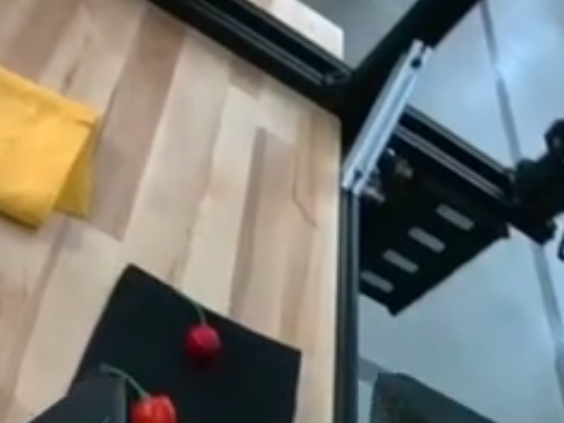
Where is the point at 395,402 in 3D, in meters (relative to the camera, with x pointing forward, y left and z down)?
(0.098, -0.014, 0.024)

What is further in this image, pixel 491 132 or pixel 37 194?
pixel 491 132

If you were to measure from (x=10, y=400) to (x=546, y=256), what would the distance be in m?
2.837

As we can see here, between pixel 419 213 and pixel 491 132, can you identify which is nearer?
pixel 419 213

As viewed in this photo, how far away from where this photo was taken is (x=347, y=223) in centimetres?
71.8

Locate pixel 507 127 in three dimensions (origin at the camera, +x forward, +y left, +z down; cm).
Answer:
(346.2, -94.4, -34.6)

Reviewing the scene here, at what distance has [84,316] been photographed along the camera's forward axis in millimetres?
471

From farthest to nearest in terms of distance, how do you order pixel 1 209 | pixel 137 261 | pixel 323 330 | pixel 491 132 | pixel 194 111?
pixel 491 132
pixel 194 111
pixel 323 330
pixel 137 261
pixel 1 209

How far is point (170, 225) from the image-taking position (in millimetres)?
572

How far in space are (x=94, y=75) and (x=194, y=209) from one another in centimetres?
14.1

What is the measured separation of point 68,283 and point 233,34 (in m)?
0.376

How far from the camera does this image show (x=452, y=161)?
0.878 m

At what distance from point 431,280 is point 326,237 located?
12.21 inches

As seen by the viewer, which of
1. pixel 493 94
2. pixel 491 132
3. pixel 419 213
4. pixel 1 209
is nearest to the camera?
pixel 1 209

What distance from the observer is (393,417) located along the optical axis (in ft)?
0.319

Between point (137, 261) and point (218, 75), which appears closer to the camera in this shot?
point (137, 261)

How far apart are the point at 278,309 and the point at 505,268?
2.303 meters

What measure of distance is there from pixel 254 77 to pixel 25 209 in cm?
35.0

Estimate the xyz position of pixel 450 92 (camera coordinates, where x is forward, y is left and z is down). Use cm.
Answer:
(335.5, -68.2, -48.6)

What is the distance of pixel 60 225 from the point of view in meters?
0.507

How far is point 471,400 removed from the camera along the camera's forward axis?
2177 mm

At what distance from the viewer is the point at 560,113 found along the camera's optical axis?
391.8 cm

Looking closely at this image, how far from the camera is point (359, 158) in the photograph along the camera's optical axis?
0.759 metres
